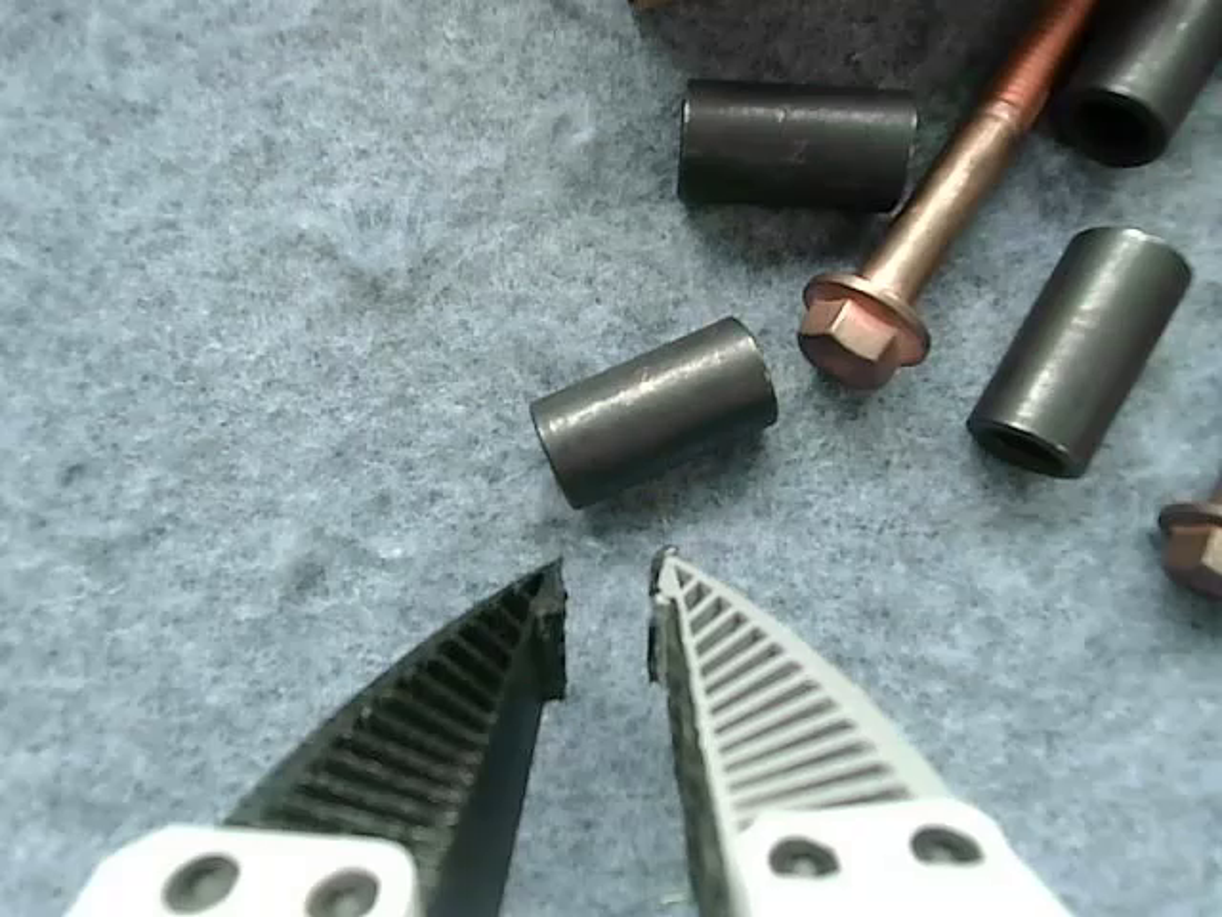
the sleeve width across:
0.7 in
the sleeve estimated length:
1.3 in
